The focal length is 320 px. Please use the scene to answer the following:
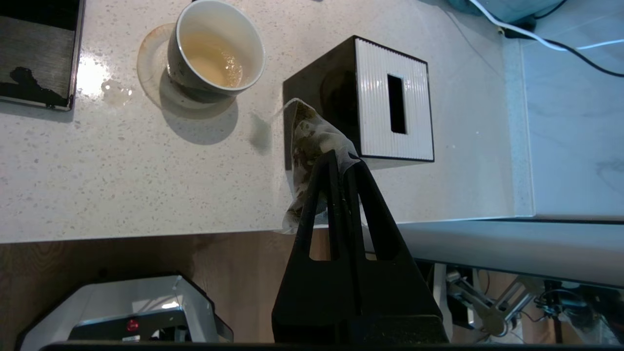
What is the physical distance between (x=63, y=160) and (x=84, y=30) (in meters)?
0.139

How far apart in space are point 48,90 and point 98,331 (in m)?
0.779

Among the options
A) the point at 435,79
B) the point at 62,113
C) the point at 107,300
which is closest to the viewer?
the point at 62,113

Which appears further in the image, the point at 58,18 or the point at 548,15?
the point at 548,15

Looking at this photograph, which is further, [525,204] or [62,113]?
[525,204]

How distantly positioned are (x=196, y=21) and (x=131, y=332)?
881mm

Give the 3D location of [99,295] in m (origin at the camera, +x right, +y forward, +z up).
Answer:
(-0.558, 0.835, -0.308)

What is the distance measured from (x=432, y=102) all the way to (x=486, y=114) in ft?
0.763

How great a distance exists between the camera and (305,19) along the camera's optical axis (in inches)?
19.79

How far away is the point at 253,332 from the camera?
1.326 metres

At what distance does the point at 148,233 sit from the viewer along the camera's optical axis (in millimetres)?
349

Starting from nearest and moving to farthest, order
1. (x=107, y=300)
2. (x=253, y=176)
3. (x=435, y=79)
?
(x=253, y=176) → (x=435, y=79) → (x=107, y=300)

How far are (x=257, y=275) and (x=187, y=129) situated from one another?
106.4 centimetres

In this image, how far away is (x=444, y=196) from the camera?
67.5 centimetres

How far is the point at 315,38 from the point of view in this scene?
0.512m

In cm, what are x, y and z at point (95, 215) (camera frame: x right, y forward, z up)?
(-21.9, 32.2, -3.7)

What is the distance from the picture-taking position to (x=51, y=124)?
0.309 meters

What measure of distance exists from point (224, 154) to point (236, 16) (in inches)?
6.31

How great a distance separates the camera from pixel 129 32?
357mm

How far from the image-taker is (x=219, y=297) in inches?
48.96

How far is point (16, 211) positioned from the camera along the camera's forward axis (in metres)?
0.288

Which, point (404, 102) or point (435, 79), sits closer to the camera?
point (404, 102)

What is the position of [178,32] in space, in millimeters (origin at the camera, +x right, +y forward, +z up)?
(-121, 291, 134)
